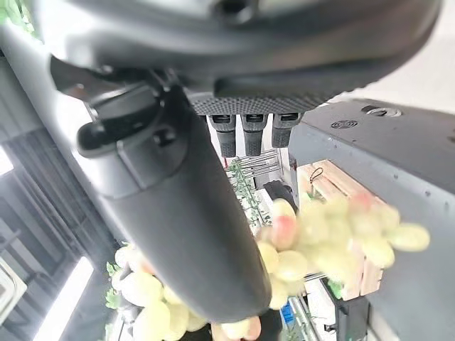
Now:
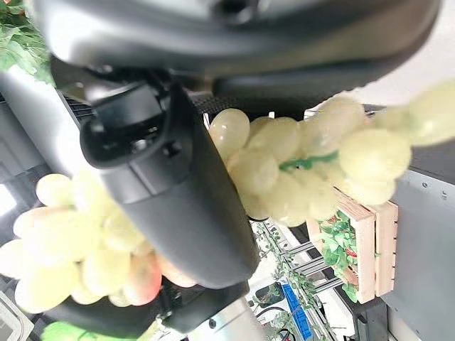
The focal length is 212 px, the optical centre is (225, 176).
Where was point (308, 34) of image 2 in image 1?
on the gripper
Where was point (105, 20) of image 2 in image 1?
on the gripper
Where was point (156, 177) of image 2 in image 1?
moved
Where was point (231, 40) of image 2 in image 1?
on the gripper
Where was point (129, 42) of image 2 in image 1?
on the gripper
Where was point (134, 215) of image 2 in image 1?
on the gripper
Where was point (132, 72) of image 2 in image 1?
on the gripper
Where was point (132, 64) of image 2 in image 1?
on the gripper
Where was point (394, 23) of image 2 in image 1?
on the gripper
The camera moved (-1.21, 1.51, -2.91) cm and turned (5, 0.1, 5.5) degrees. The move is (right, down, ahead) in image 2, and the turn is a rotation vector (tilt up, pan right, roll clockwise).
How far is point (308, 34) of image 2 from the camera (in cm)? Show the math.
Same point in image 1: it moves with the camera, so can't triangulate
Depth by eye ≈ 4.1 cm
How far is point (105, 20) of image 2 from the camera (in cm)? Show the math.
Same point in image 1: it moves with the camera, so can't triangulate
Depth by eye ≈ 3.9 cm
